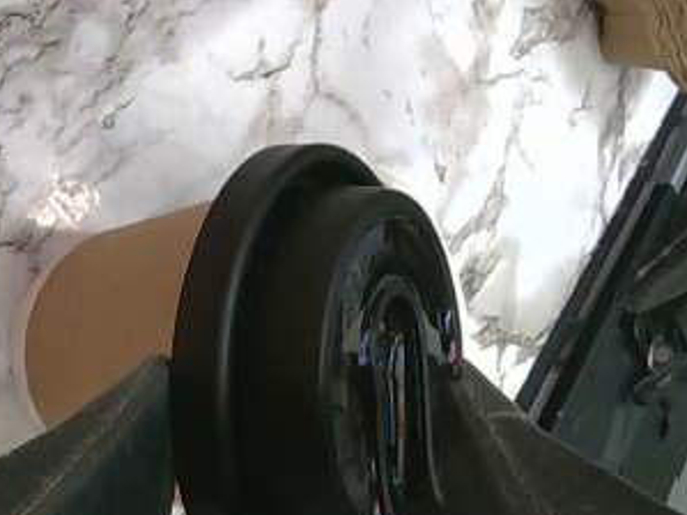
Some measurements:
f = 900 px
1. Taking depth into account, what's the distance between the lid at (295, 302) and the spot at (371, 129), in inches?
around 8.1 in
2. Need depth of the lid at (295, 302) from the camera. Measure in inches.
around 5.6 in
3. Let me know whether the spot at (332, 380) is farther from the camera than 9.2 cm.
yep
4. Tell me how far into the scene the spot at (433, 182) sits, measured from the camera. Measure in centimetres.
around 36.7 cm
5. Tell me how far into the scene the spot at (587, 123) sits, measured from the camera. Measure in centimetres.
around 46.3 cm
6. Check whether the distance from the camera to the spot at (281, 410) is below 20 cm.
yep
